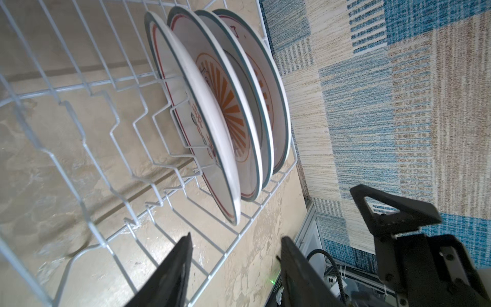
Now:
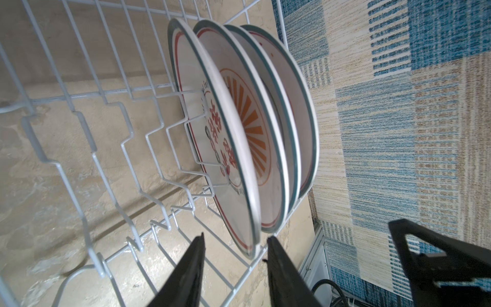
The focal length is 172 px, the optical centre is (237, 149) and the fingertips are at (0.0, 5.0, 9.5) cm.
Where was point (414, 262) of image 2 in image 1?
[376, 221]
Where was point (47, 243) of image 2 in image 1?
[49, 228]
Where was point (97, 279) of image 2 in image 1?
[101, 258]
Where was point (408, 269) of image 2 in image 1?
[371, 227]
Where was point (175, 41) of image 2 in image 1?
[152, 32]
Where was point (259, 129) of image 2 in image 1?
[236, 108]
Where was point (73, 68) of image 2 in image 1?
[55, 62]
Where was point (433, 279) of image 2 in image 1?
[391, 233]
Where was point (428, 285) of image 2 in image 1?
[387, 238]
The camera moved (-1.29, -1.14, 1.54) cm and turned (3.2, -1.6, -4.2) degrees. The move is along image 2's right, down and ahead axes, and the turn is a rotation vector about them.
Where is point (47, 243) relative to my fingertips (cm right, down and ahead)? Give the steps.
Same point in image 1: (49, 228)
Lens distortion: small
Without the rotation = (49, 228) rotated by (-3.2, 1.6, 4.2) degrees = (49, 223)
Parallax in y = 223 − 243 = -20 px
Pixels from centre = 223 − 149 = 74 px
Depth = (focal length × move down − pixels from centre × move ahead) ÷ parallax = (172 × (-1.14) − 74 × 1.54) ÷ (-20) = (-196.08 − 113.96) ÷ (-20) = -310.04 ÷ (-20) = 15.5 cm
Right of the camera ≈ -17.2 cm
Down from the camera ≈ 8.0 cm
From the fingertips = (right, down, depth) − fingertips = (-17.2, 8.0, 15.5) − (0.0, 5.0, 9.5) = (-17.2, 3.0, 6.0) cm
Is that point where the fingertips would close? no
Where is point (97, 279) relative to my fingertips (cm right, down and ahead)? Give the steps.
Same point in image 1: (101, 258)
Lens distortion: small
Without the rotation = (101, 258) rotated by (-3.2, 1.6, 4.2) degrees = (96, 259)
Parallax in y = 259 − 279 = -20 px
Pixels from centre = 259 − 149 = 110 px
Depth = (focal length × move down − pixels from centre × move ahead) ÷ parallax = (172 × (-1.14) − 110 × 1.54) ÷ (-20) = (-196.08 − 169.4) ÷ (-20) = -365.48 ÷ (-20) = 18.3 cm
Right of the camera ≈ -15.0 cm
Down from the camera ≈ 13.1 cm
From the fingertips = (right, down, depth) − fingertips = (-15.0, 13.1, 18.3) − (0.0, 5.0, 9.5) = (-15.0, 8.1, 8.8) cm
Is that point where the fingertips would close? no
